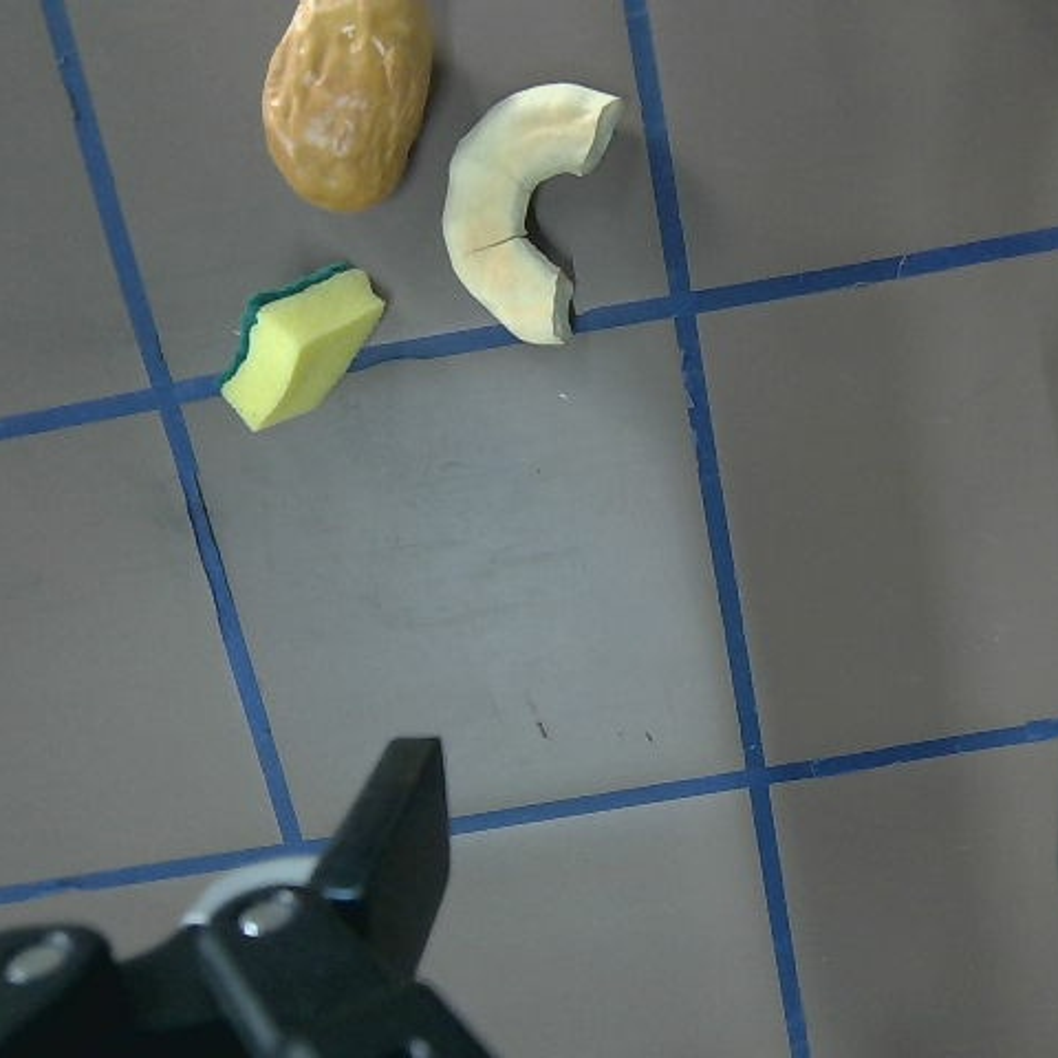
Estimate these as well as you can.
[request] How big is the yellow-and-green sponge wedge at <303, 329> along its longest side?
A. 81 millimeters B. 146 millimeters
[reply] A. 81 millimeters
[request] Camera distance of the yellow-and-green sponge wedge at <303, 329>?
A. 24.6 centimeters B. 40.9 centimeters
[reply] B. 40.9 centimeters
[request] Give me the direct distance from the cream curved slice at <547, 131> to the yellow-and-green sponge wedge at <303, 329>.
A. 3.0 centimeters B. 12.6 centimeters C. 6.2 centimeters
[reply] B. 12.6 centimeters
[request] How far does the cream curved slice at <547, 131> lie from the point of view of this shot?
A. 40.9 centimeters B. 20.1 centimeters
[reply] A. 40.9 centimeters
